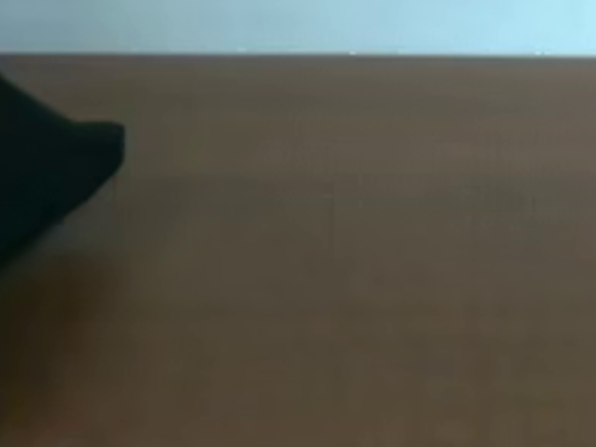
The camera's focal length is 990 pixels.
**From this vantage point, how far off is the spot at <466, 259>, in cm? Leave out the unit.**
42.9

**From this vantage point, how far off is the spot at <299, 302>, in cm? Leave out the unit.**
40.9

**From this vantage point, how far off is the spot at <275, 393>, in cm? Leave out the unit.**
36.4

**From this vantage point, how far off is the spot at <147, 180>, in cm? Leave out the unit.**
49.5

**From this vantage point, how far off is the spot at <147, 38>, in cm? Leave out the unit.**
62.5

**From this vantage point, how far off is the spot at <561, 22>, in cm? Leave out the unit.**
59.9

